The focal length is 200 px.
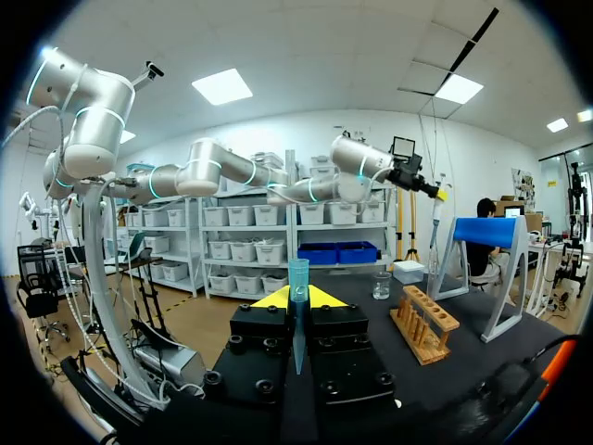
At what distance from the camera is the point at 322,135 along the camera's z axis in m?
2.610

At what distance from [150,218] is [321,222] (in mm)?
2571

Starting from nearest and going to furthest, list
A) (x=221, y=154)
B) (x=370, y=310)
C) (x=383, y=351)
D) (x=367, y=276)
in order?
(x=383, y=351), (x=370, y=310), (x=221, y=154), (x=367, y=276)

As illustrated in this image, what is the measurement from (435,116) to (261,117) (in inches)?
111.37

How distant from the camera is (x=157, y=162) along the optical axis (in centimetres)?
302.6

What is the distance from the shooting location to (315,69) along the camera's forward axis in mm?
1735

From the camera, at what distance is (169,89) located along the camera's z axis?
1648mm

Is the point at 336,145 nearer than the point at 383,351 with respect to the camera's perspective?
No

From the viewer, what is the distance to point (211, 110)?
2.405 m

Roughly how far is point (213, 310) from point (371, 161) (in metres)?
2.249

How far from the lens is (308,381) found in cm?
25.1

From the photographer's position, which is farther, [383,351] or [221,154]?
[221,154]

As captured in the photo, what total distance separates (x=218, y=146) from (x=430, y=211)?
9.146 ft

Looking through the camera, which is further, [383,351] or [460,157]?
[460,157]

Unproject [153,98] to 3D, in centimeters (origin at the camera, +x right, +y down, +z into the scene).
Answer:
(-198.3, -158.6, 170.5)

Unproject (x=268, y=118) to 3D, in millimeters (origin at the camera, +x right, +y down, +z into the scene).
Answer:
(-497, -1517, 2731)

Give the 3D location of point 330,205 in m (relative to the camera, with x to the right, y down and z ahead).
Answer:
(0.307, -0.114, 1.997)

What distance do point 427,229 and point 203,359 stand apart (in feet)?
9.859

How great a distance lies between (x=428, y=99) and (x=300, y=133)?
1.995 m

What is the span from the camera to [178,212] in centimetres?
228.0

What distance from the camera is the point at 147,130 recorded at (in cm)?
245.6

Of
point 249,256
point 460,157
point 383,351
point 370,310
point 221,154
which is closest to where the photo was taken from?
point 383,351

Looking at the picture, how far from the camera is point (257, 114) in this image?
2698mm
